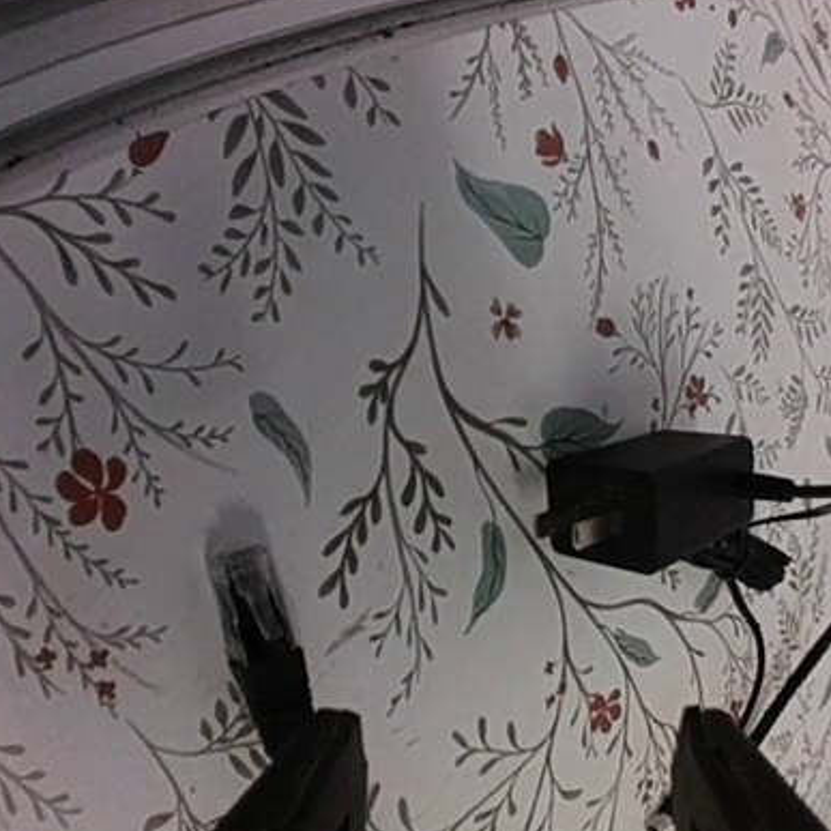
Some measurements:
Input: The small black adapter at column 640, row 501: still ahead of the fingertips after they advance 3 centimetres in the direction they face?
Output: Yep
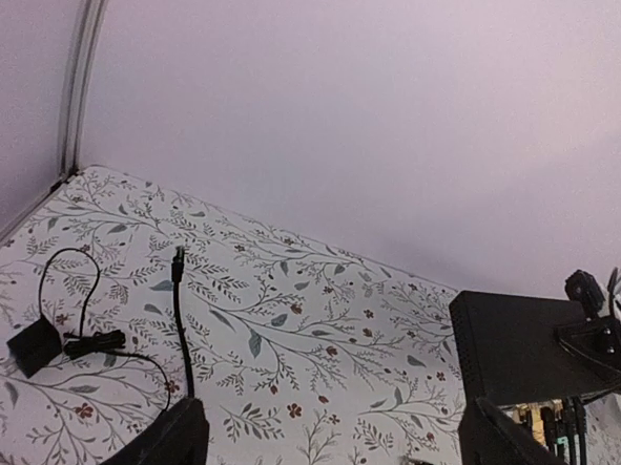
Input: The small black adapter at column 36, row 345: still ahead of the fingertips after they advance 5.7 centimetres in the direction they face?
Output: Yep
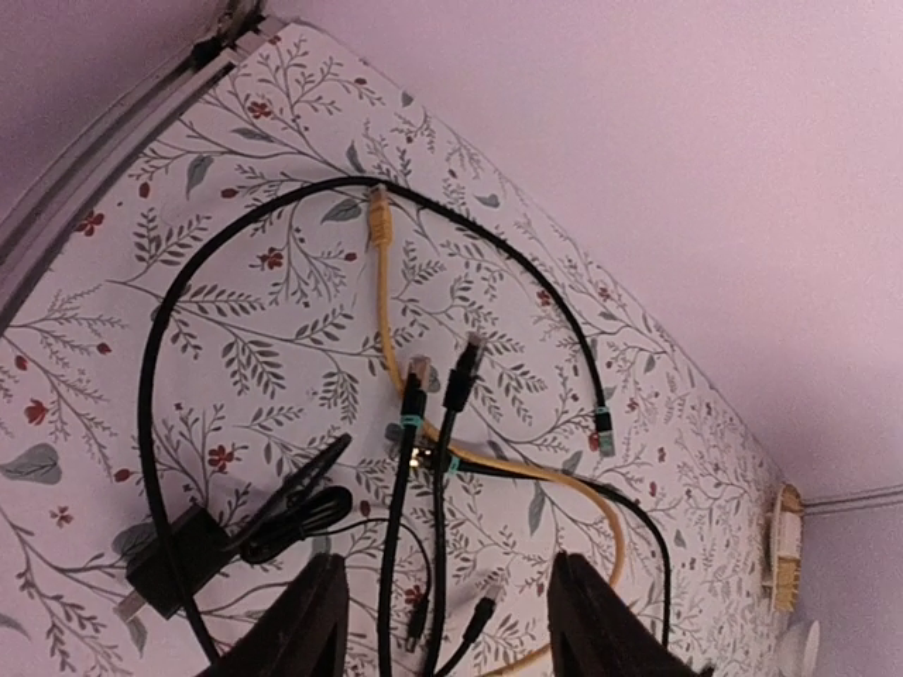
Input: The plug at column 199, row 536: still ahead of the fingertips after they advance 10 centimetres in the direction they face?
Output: Nope
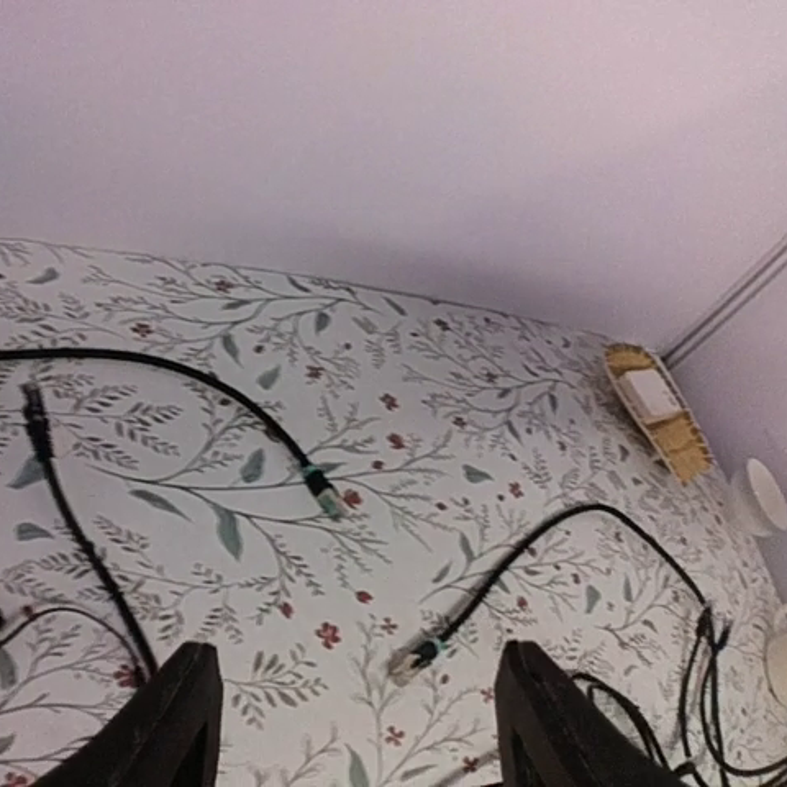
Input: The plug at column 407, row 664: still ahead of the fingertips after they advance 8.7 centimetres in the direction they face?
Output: Yep
